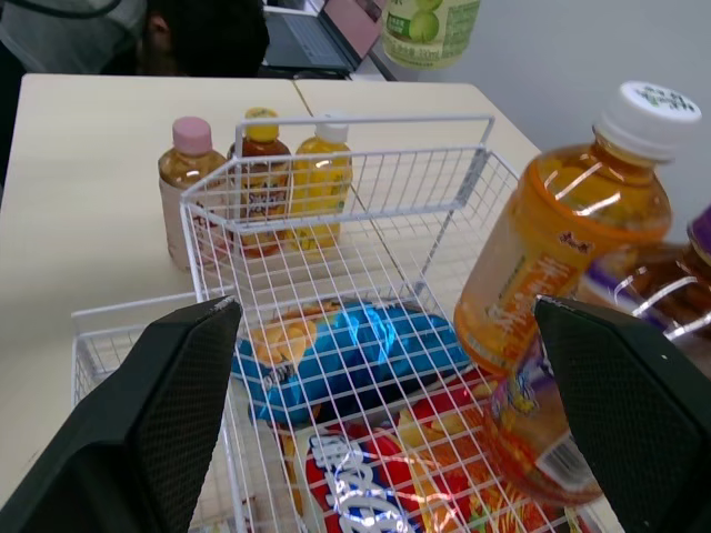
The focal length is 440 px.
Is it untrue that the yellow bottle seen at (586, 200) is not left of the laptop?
no

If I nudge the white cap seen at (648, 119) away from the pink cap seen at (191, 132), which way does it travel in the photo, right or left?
right

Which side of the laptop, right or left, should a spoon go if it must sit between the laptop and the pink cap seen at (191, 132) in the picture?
left

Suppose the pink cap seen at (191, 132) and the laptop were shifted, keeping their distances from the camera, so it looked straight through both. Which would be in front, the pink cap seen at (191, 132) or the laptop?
the pink cap

